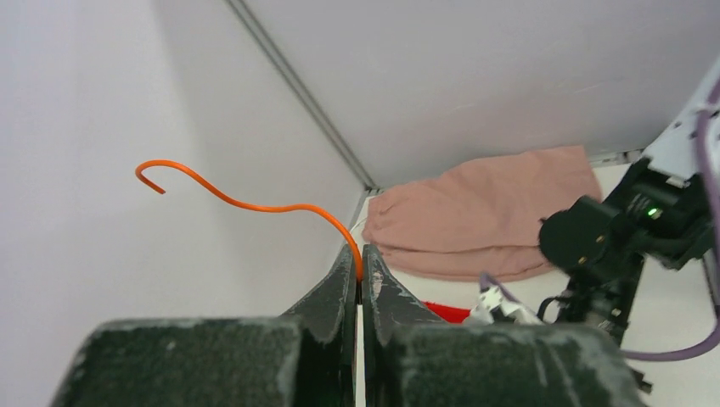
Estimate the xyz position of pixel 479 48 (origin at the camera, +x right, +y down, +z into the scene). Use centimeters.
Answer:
(22.1, -30.4, 71.1)

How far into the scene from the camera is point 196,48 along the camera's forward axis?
0.71m

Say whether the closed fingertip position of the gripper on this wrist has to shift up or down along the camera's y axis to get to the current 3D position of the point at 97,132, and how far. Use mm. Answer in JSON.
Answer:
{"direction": "up", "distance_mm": 129}

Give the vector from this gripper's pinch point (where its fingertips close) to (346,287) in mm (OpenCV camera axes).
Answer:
(-3, 3, -51)

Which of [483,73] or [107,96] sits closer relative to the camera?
[107,96]

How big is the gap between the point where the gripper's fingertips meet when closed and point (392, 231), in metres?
0.71

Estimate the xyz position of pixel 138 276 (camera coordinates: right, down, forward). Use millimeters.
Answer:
(-365, 116, 585)

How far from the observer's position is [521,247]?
0.69 m

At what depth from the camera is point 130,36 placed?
61.0 centimetres

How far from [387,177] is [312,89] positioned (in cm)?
33.5

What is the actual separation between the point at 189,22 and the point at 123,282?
0.49m

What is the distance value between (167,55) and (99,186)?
270mm

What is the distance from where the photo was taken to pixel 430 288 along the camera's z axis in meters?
0.75

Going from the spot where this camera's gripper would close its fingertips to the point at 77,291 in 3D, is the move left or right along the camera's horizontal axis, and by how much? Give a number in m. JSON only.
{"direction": "left", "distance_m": 0.409}

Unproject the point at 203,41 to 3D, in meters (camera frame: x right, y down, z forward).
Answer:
(-0.322, -0.323, 0.722)

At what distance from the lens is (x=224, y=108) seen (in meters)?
0.75

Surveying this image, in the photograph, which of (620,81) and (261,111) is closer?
(620,81)

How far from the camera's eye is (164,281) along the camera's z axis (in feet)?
2.02

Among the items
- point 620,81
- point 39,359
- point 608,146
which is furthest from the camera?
point 608,146

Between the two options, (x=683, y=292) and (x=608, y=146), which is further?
(x=608, y=146)

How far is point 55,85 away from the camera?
51.9cm

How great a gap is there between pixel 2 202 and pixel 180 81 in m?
0.33

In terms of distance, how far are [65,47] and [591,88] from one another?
89.3 cm

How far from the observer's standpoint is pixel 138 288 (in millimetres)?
583

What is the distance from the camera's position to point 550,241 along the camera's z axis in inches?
12.63

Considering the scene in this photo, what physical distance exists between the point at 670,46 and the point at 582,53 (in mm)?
129

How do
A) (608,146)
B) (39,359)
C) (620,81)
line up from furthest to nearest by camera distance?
(608,146) → (620,81) → (39,359)
